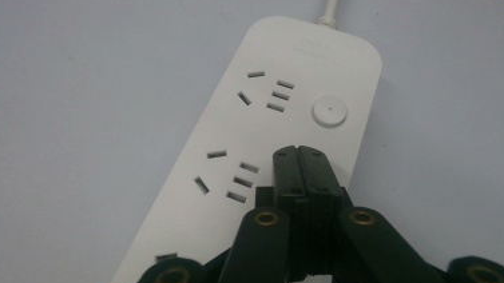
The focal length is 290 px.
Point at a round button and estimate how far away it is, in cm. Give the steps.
Pixel: (329, 108)
Opposite edges: (313, 111), (346, 111)
Apparent size = 346 - 313 = 33 px
Actual size ≈ 1.4 cm
Distance = focal length · actual size / apparent size = 290 · 1.4 / 33 = 12.3 cm
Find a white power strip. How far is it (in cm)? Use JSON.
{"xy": [292, 96], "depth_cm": 12.6}
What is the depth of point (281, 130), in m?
0.120
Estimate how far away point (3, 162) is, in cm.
14.8
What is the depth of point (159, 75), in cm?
17.0
